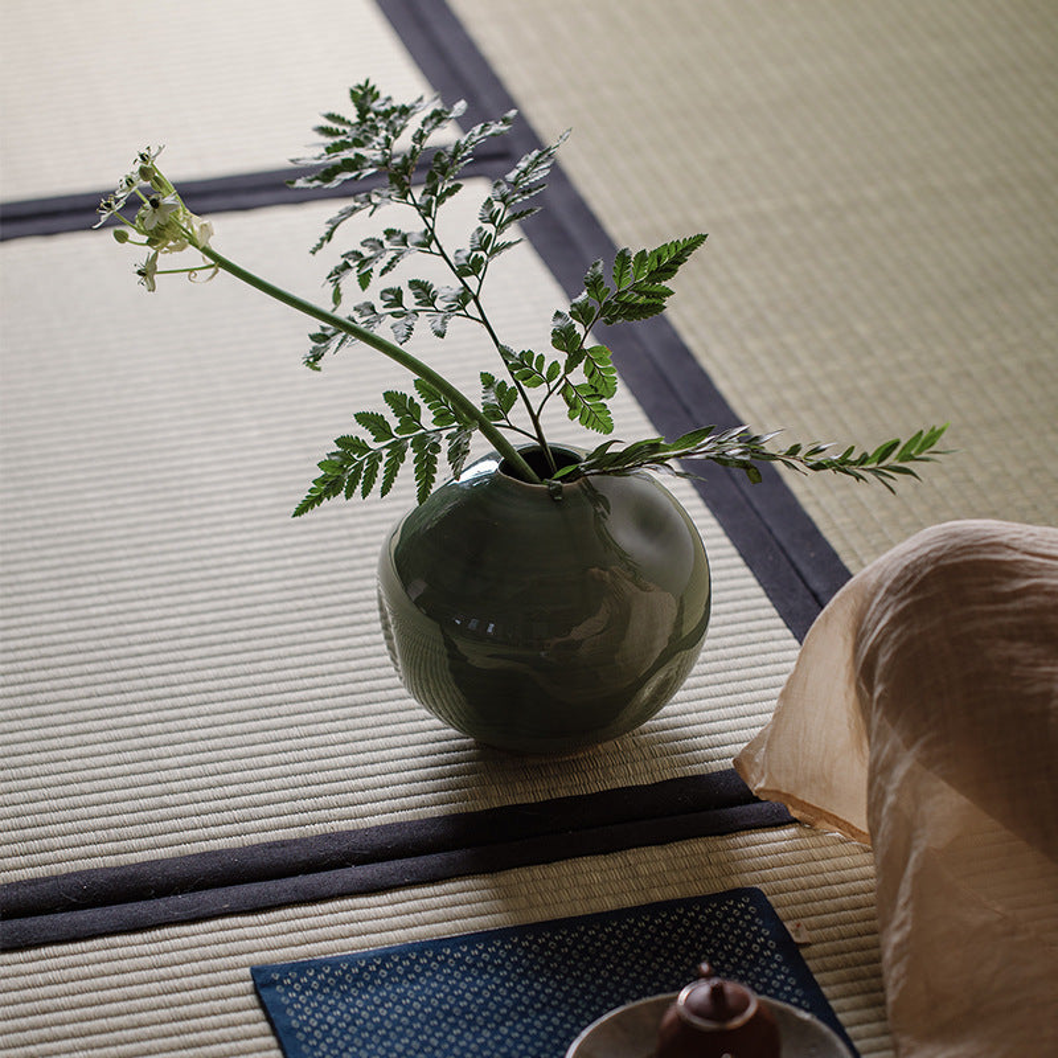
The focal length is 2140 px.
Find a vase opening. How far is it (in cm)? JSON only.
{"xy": [542, 462], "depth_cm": 136.4}
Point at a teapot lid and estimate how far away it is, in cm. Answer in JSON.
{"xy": [716, 1003], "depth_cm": 111.1}
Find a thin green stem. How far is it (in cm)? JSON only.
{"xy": [386, 352], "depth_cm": 126.1}
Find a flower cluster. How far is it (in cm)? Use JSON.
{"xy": [156, 220], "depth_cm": 121.5}
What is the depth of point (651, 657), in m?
1.346
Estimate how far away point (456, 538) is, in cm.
132.4
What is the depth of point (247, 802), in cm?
143.7
